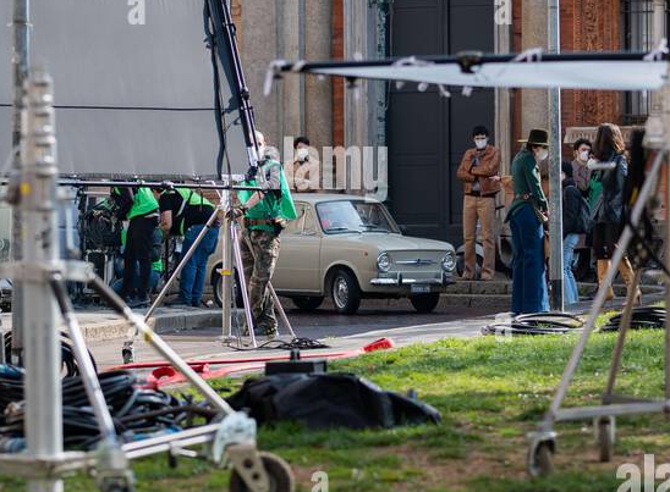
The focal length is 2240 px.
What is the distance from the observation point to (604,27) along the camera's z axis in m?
42.0

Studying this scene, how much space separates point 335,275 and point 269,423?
17437 millimetres

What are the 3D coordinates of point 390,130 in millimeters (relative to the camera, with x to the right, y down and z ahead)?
(1094, -2285, 44021)

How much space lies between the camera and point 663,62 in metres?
11.6

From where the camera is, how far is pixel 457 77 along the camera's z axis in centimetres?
1141

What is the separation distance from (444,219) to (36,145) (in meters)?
34.5

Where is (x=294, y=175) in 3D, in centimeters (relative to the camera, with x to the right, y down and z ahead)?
(-72, -124, 3911)

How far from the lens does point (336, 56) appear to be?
144 feet

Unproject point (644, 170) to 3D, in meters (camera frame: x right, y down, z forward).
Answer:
(1.89, -0.46, 13.64)

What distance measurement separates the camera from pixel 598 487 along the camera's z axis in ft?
36.0

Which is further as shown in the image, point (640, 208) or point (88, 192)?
point (88, 192)

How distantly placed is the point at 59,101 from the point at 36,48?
487 mm

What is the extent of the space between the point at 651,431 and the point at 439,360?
549 cm

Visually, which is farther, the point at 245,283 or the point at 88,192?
the point at 88,192

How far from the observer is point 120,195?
3168 cm

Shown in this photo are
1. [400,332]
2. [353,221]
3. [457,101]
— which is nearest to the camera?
[400,332]

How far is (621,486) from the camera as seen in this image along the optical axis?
10753 millimetres

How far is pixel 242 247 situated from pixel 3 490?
1273 centimetres

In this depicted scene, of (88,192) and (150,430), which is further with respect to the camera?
(88,192)

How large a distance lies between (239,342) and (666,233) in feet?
34.2

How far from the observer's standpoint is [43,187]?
9155 millimetres

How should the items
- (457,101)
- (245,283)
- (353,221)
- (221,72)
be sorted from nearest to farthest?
1. (221,72)
2. (245,283)
3. (353,221)
4. (457,101)

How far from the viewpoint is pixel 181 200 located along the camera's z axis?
3134 centimetres
